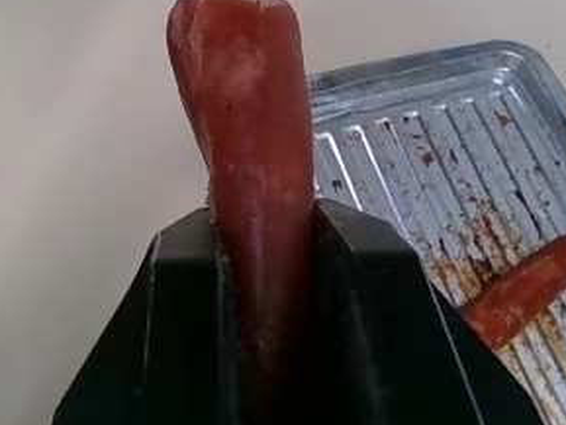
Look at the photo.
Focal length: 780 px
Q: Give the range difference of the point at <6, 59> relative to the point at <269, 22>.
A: ~19.3 cm
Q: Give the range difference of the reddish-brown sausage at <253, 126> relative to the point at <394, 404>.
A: ~2.8 cm
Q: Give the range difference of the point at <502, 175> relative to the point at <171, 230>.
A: ~20.4 cm
